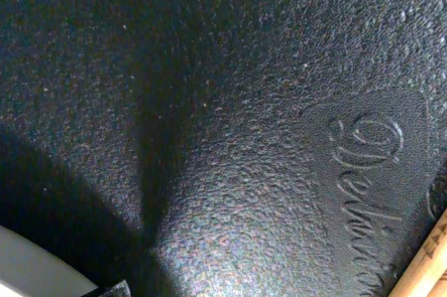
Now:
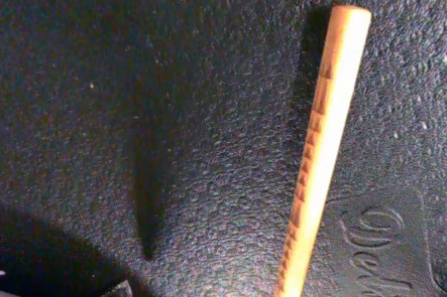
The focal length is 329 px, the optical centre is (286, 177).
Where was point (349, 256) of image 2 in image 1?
[336, 176]
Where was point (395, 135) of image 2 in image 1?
[402, 15]
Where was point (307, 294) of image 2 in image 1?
[285, 220]
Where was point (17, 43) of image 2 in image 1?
out of view
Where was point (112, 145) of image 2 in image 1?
[55, 18]
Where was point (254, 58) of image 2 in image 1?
out of view
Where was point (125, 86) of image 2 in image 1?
out of view
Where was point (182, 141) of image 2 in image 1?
[139, 15]
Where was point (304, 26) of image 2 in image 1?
out of view
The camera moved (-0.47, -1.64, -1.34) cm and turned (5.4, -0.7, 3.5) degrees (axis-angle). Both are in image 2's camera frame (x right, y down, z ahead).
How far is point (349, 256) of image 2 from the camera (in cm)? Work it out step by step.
Same point in image 1: (336, 176)
Lens distortion: small
Corrected for the turn = (336, 176) rotated by (-5.4, 0.7, -3.5) degrees = (341, 204)
Parallax in y = 204 - 256 = -52 px
Pixels from centre = 204 - 177 = 27 px
Depth = (focal length * move down - pixels from centre * move ahead) / parallax = (329 * (-1.64) - 27 * (-1.34)) / (-52) = (-539.56 - (-36.18)) / (-52) = -503.38 / (-52) = 9.7 cm
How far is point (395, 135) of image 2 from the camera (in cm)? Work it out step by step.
Same point in image 1: (402, 15)
Lens distortion: small
Corrected for the turn = (402, 15) rotated by (-5.4, 0.7, -3.5) degrees = (393, 45)
Parallax in y = 45 - 135 = -90 px
Pixels from centre = 45 - 177 = -132 px
Depth = (focal length * move down - pixels from centre * move ahead) / parallax = (329 * (-1.64) - (-132) * (-1.34)) / (-90) = (-539.56 - 176.88) / (-90) = -716.44 / (-90) = 8.0 cm
